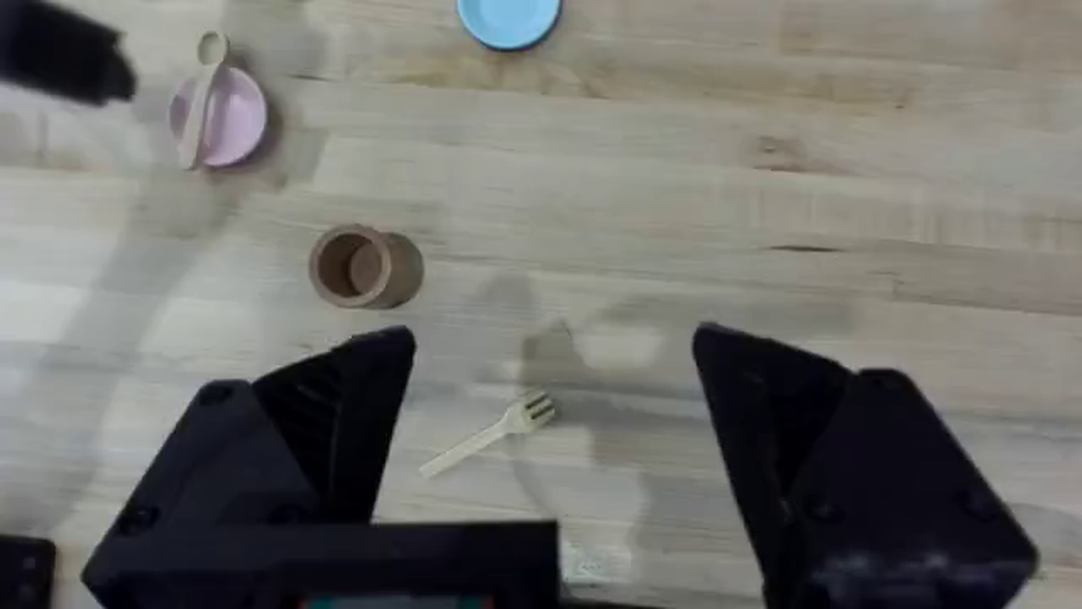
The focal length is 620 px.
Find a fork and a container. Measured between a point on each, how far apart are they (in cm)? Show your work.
Fork: at (489, 433), depth ≈ 46.7 cm
Container: at (362, 266), depth ≈ 46.3 cm
Difference in the image plane ≈ 15.8 cm
Depth difference = 46.7 − 46.3 = 0.4 cm
Distance = √(difference in the image plane² + depth difference²) = √(15.8² + 0.4²) = 15.8 cm
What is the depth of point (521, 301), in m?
0.474
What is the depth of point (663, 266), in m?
0.471
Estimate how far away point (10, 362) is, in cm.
48.8
